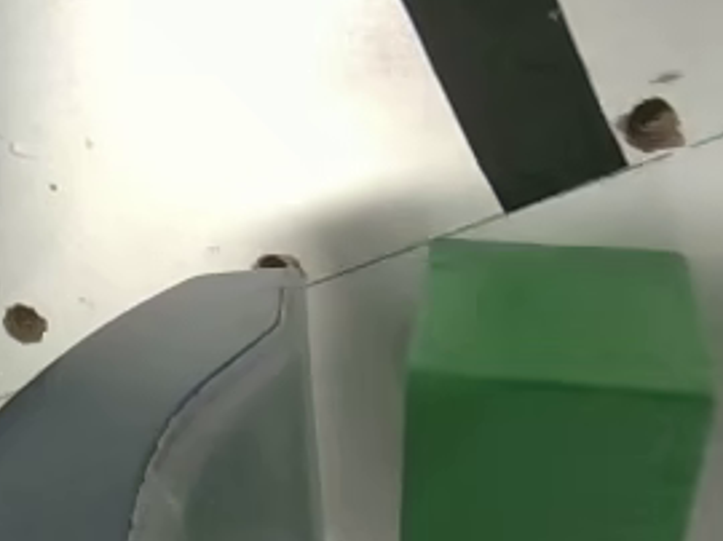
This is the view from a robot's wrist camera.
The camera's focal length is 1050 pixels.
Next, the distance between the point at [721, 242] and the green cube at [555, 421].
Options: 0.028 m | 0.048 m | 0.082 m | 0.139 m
0.048 m
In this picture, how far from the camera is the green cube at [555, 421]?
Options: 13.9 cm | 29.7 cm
13.9 cm
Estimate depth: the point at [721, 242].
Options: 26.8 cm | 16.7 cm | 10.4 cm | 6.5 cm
16.7 cm
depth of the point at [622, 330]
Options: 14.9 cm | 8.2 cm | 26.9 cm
14.9 cm
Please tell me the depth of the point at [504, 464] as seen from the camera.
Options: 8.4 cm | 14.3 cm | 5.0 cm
14.3 cm
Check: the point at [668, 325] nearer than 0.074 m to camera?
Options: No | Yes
No
